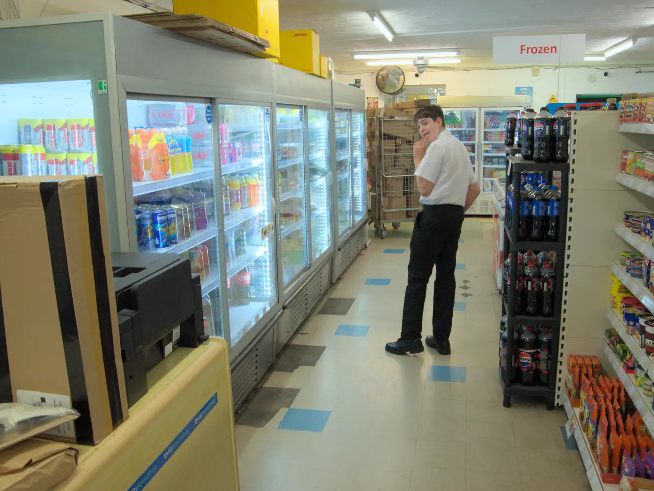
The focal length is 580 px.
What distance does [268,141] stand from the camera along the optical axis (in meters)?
4.23

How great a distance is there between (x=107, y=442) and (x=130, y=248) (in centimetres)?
115

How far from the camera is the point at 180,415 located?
68.4 inches

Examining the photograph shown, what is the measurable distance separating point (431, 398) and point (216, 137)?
2.12 meters

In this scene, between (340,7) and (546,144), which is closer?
(546,144)

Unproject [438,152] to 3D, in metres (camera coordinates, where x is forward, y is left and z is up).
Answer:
(4.05, -0.78, 0.65)

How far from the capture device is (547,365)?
3.52m

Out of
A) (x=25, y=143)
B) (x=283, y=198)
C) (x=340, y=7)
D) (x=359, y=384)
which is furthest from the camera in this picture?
(x=340, y=7)

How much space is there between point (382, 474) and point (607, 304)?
163 centimetres

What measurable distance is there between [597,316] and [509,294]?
1.67ft

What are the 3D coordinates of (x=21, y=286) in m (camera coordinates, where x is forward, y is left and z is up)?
(1.36, 0.71, -0.09)

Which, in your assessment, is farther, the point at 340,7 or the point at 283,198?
the point at 340,7

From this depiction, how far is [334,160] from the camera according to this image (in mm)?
6480

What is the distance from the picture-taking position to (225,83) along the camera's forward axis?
3.33 metres

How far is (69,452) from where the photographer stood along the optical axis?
1.26 meters

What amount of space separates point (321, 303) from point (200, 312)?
12.6ft

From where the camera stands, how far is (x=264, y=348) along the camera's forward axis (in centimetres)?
410

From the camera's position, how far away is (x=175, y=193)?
3.30m

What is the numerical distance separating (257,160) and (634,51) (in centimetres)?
1100

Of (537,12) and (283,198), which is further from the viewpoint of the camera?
(537,12)

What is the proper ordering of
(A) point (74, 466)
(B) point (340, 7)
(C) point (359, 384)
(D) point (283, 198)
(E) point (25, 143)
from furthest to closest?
(B) point (340, 7) → (D) point (283, 198) → (C) point (359, 384) → (E) point (25, 143) → (A) point (74, 466)

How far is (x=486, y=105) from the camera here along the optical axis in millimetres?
10889

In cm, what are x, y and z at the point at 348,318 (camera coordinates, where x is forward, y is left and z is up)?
(540, -20, -67)
